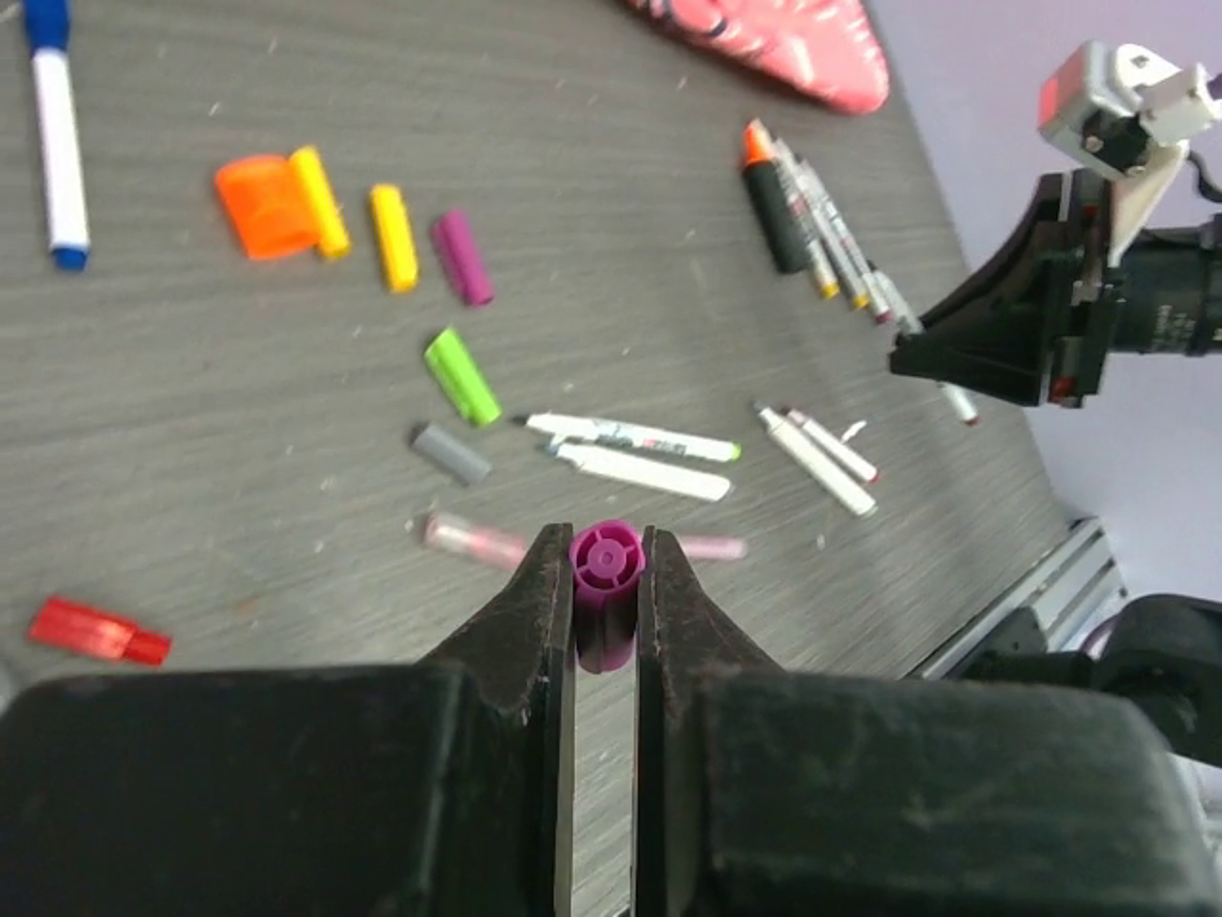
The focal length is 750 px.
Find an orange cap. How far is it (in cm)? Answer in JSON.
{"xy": [260, 191], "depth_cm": 26.6}
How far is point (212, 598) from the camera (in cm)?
23.6
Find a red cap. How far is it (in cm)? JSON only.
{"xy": [79, 629], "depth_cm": 20.3}
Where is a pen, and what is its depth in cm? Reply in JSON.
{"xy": [596, 430], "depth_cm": 34.3}
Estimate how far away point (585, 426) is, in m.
0.34
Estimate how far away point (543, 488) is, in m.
0.33
